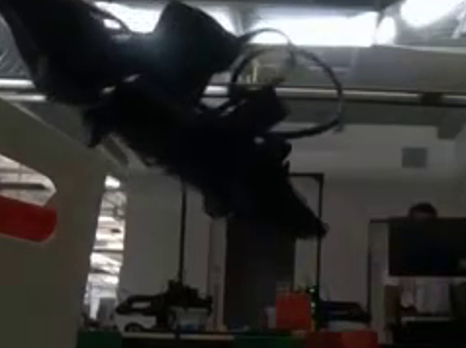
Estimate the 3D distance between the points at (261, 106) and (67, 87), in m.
0.157
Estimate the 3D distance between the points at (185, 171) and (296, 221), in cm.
10.4
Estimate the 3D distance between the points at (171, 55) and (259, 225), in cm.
16.8
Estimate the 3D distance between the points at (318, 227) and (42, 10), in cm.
27.7
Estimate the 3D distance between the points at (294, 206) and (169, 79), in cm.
15.3
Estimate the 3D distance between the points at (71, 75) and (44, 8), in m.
0.053
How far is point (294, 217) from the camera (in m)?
0.555
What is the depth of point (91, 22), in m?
0.499
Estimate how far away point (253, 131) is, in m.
0.550
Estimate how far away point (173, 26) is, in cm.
54.9
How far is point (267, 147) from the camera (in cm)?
48.2
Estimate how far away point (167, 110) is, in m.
0.526
